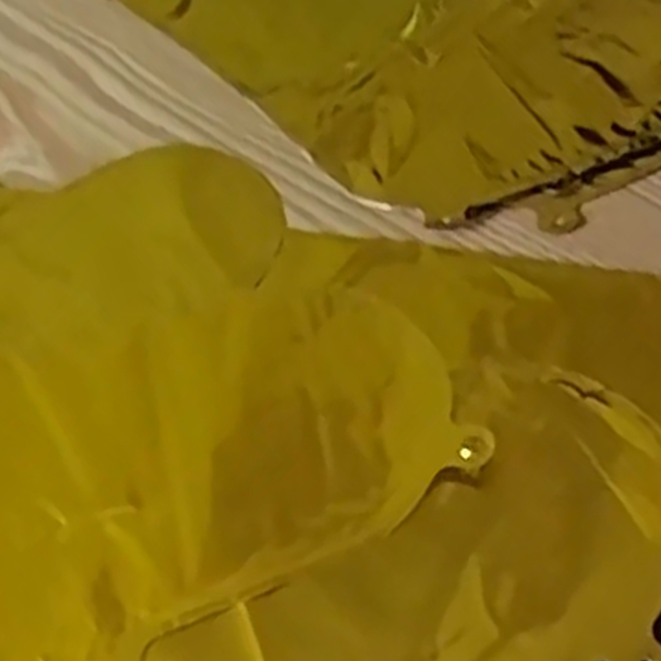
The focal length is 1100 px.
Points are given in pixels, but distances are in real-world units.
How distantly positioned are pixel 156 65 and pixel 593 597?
11.96 inches

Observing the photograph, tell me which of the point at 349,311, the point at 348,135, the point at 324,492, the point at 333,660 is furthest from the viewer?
the point at 348,135

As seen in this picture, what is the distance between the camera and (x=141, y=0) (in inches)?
20.74

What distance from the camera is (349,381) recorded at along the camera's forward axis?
37.2 centimetres

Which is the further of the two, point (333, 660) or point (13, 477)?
point (13, 477)

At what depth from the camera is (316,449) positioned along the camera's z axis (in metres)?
0.357

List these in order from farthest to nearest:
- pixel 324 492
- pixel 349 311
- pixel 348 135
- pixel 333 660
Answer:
pixel 348 135, pixel 349 311, pixel 324 492, pixel 333 660

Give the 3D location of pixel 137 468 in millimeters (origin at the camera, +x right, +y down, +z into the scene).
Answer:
(-62, 44, 359)

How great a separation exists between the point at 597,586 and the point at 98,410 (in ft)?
0.562

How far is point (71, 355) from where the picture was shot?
391mm

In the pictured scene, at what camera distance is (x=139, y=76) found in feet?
1.602

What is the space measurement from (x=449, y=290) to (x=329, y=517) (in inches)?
3.86

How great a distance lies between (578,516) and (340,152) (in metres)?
0.183

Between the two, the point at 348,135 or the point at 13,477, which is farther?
the point at 348,135

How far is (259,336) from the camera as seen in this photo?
1.276 ft

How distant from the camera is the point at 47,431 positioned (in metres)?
0.371

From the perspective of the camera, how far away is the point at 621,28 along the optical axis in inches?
18.22

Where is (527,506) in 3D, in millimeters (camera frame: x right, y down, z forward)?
(60, 54, 335)

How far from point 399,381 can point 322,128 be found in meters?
0.131

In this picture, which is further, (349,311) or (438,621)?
(349,311)

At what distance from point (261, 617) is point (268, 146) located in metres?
0.203

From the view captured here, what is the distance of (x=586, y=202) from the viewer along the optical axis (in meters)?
0.414

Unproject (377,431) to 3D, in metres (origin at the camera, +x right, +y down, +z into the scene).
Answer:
(0.015, 0.033, 0.359)
